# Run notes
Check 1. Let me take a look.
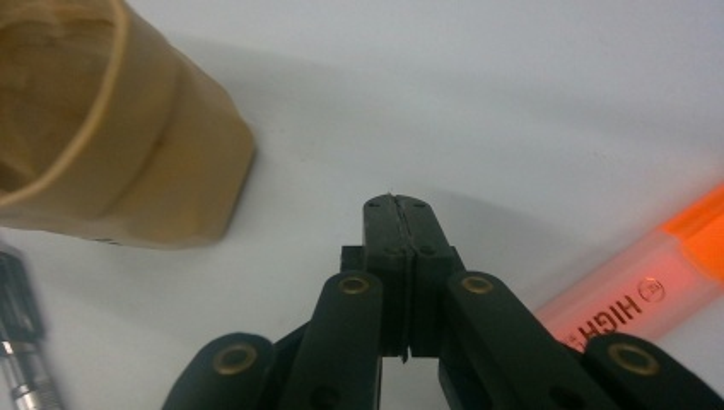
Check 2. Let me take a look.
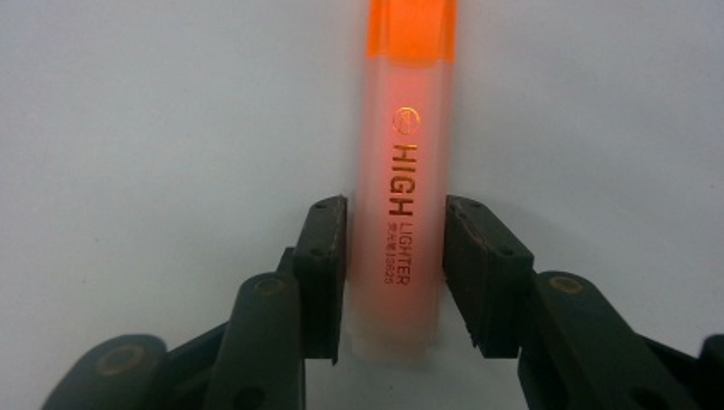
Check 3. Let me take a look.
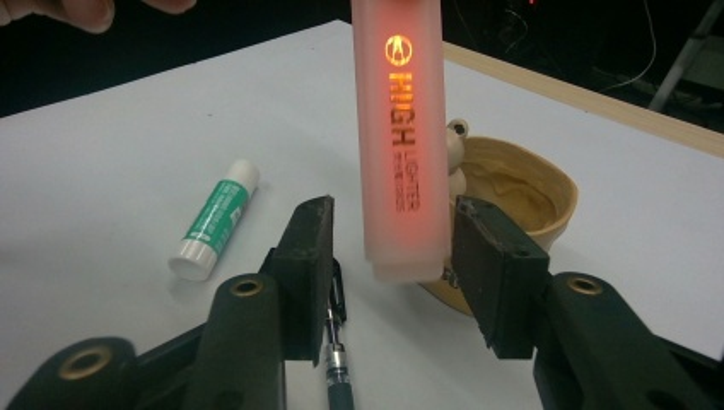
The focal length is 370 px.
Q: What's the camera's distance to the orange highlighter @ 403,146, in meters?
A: ~0.101 meters
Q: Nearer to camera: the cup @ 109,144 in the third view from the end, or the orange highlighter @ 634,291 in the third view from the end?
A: the cup
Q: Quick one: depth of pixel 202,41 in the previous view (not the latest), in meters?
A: ~0.111 meters
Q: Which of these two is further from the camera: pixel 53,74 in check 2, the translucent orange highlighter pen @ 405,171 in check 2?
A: pixel 53,74 in check 2
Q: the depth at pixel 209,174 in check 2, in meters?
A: ~0.112 meters
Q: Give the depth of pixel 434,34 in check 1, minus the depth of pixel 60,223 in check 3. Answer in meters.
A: -0.112 meters
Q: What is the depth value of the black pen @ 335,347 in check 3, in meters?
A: ~0.192 meters
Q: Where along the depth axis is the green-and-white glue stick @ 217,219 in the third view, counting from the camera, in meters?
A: ~0.242 meters
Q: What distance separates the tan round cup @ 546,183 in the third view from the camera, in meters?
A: ~0.197 meters
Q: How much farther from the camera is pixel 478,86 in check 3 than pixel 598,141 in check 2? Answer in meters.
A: 0.312 meters
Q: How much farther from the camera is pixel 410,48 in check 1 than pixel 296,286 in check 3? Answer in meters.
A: 0.085 meters
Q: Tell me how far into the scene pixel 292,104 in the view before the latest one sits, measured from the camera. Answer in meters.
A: ~0.112 meters
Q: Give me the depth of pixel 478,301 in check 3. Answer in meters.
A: ~0.085 meters
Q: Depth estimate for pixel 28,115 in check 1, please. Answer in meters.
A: ~0.127 meters
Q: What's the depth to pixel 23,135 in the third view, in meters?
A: ~0.353 meters
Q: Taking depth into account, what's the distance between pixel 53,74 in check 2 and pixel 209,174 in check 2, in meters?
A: ~0.055 meters
